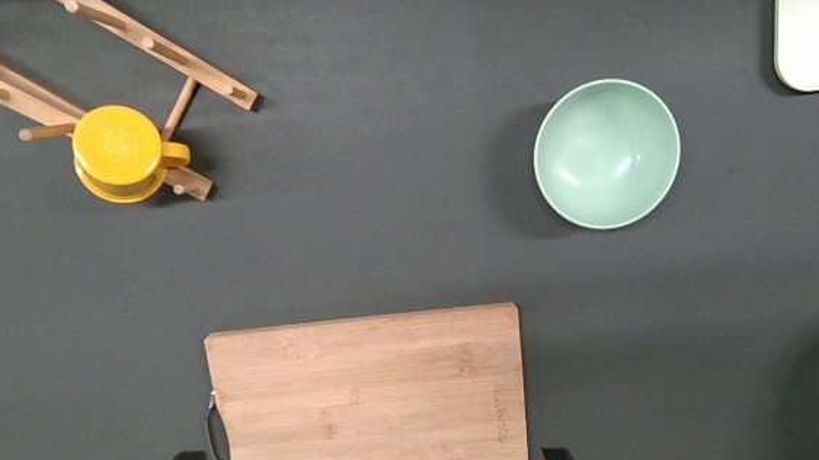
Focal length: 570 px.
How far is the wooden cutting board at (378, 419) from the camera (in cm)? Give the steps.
Physical size ≈ 32.4 cm
Opposite edges: (227, 434), (524, 405)
Size in the image = sqrt((524 - 227)^2 + (434 - 405)^2) = 298 px
Distance = focal length * physical size / size in the image = 570 * 32.4 / 298 = 62.0 cm
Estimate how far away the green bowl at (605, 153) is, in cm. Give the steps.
Physical size ≈ 13.6 cm
Opposite edges: (552, 208), (659, 101)
Size in the image = sqrt((659 - 552)^2 + (208 - 101)^2) = 151 px
Distance = focal length * physical size / size in the image = 570 * 13.6 / 151 = 51.3 cm
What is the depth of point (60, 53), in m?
0.543
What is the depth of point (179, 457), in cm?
14.0
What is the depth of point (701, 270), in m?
0.591
